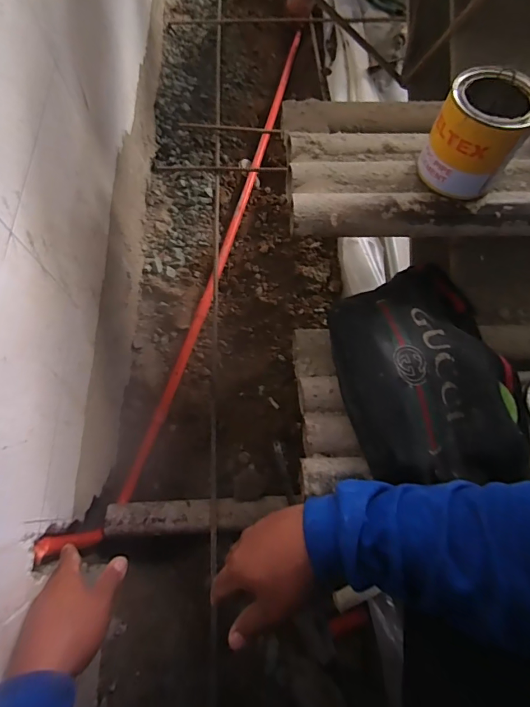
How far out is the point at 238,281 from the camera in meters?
0.940

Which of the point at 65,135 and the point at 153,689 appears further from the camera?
the point at 153,689

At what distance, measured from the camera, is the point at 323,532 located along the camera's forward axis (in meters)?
0.385

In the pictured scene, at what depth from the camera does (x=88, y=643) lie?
42.4 cm

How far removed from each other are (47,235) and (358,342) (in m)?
0.387

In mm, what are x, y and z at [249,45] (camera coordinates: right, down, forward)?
(-47, -943, 1133)

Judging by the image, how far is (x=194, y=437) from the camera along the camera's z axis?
833mm

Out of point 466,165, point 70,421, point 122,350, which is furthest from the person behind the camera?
point 122,350

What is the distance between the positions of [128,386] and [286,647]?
47.9 centimetres

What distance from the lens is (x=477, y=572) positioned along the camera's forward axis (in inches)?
13.30

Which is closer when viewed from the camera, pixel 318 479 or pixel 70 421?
pixel 318 479

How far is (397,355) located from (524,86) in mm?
286

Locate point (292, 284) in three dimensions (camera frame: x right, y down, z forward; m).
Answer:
(0.055, -0.152, 0.857)

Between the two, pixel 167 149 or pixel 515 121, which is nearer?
pixel 515 121

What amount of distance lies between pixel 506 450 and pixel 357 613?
0.371m

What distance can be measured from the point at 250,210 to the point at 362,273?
0.361 meters

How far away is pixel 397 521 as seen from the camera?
0.373 m

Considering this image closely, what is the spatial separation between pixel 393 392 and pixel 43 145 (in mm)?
485

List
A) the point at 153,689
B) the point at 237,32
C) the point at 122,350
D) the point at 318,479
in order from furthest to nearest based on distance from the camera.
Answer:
1. the point at 237,32
2. the point at 122,350
3. the point at 153,689
4. the point at 318,479

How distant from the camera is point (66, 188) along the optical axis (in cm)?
52.3

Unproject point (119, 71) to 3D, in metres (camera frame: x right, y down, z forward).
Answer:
(-0.283, -0.548, 0.718)

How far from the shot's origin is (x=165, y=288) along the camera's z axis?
34.21 inches

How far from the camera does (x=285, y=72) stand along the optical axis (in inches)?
45.44
